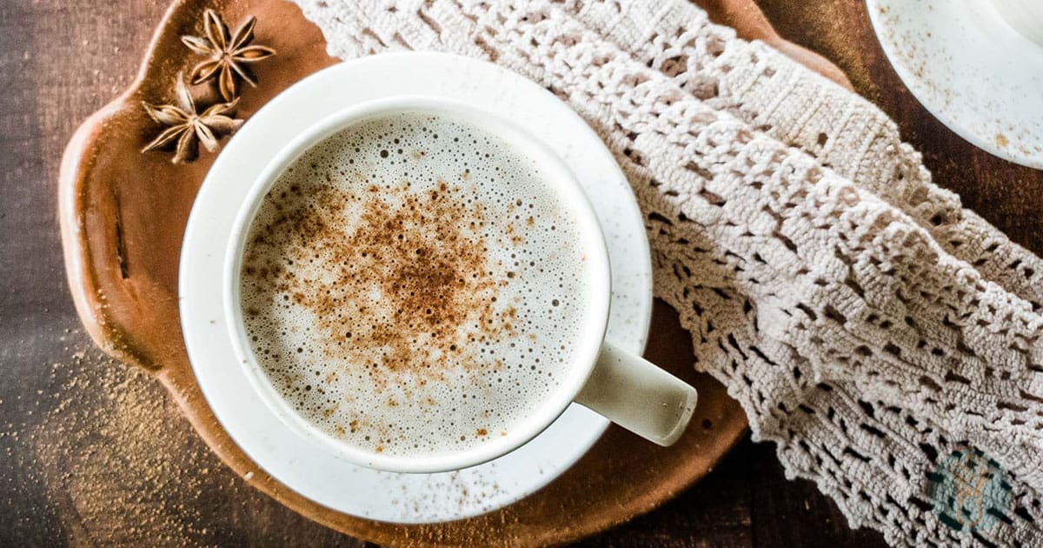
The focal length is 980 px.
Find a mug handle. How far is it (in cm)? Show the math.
Position in the image: (638, 396)
Edges: (593, 370), (687, 423)
Apparent size = √((687 − 593)² + (423 − 370)²) = 108 px
Physical size ≈ 2.7 cm
Depth = focal length × physical size / apparent size = 980 × 2.7 / 108 = 24.5 cm
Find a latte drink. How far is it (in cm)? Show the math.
Position in the image: (414, 284)
Edges: (249, 240), (580, 330)
Apparent size = √((580 − 249)² + (330 − 240)²) = 343 px
Physical size ≈ 9.1 cm
Depth = focal length × physical size / apparent size = 980 × 9.1 / 343 = 26.0 cm
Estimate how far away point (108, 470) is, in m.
0.332
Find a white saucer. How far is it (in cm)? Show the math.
Position in the image: (299, 450)
Edges: (316, 500), (495, 66)
Apparent size = √((495 − 316)² + (500 − 66)²) = 469 px
Physical size ≈ 12.8 cm
Depth = focal length × physical size / apparent size = 980 × 12.8 / 469 = 26.7 cm
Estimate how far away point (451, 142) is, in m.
0.254
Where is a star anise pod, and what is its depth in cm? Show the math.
Position in the image: (189, 124)
Edges: (141, 150), (242, 121)
Apparent size = √((242 − 141)² + (150 − 121)²) = 105 px
Physical size ≈ 3.1 cm
Depth = focal length × physical size / apparent size = 980 × 3.1 / 105 = 28.9 cm
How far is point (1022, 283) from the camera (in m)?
0.294
